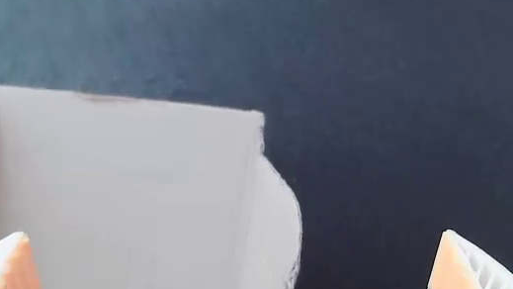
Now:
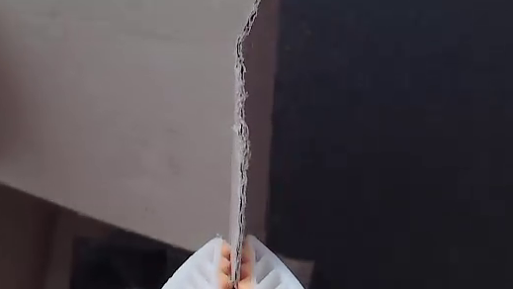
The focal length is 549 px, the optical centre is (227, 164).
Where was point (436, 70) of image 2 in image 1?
[383, 198]
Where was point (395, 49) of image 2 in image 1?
[344, 181]
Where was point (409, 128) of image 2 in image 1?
[357, 255]
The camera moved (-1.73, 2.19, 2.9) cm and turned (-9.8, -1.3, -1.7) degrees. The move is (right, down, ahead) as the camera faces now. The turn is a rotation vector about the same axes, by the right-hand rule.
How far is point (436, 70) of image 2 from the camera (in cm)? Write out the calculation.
Same point in image 1: (383, 198)
Lens distortion: too large to triangulate
Estimated depth: about 28.4 cm
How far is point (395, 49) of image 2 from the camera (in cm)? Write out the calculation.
Same point in image 1: (344, 181)
Lens distortion: too large to triangulate
Estimated depth: about 29.3 cm
